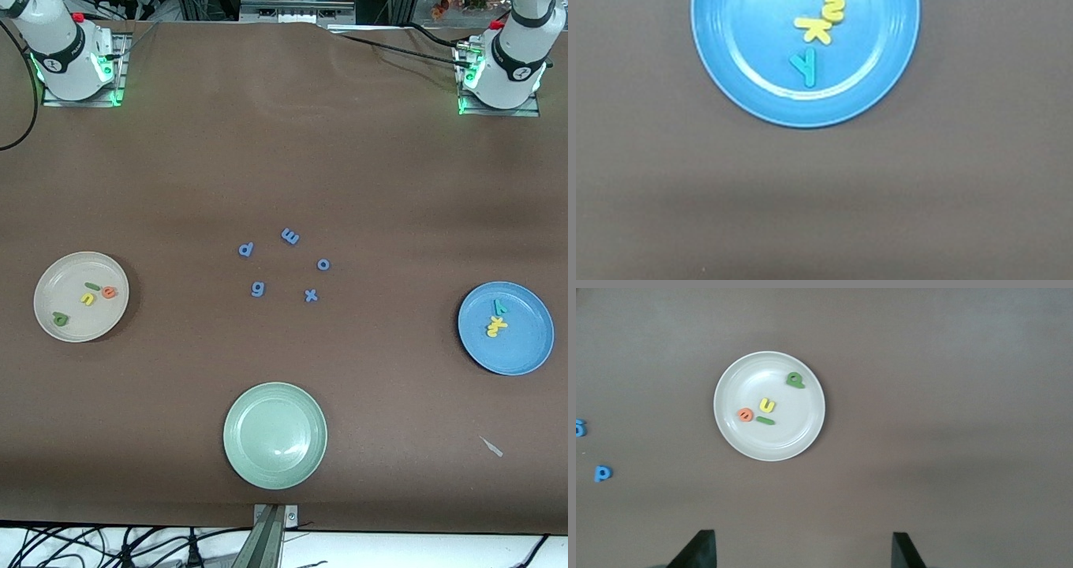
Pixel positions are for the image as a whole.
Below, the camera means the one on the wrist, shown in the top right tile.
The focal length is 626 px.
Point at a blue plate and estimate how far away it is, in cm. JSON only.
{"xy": [752, 63], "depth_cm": 56.2}
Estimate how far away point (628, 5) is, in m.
0.562
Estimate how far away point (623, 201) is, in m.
0.594
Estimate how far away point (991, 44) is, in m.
0.567
